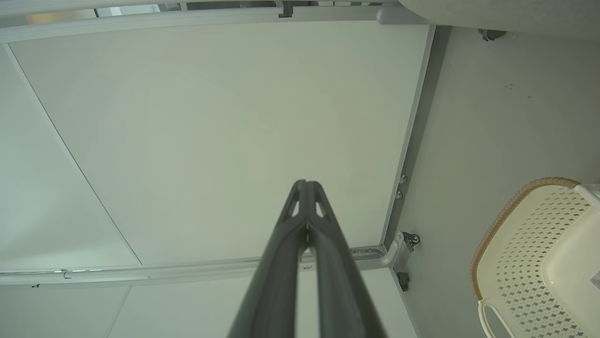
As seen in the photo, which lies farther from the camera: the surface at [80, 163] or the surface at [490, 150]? the surface at [80, 163]
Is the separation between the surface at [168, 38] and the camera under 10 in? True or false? false
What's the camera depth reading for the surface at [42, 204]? 33.8 in
